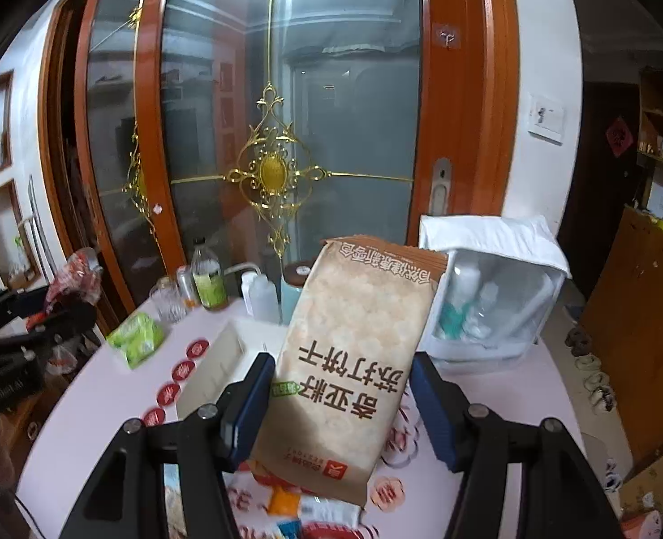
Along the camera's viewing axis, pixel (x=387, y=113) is 454 millimetres out.
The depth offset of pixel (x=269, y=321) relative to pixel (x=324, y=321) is 493 millimetres.
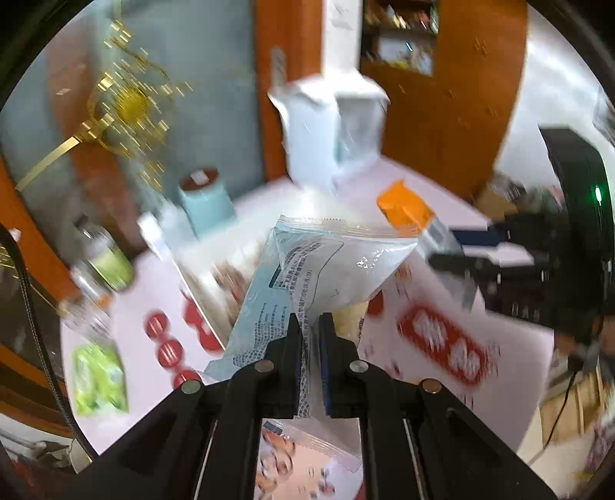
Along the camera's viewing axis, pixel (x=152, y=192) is 441 millimetres out.
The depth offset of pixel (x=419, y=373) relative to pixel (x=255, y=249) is -162 millimetres.
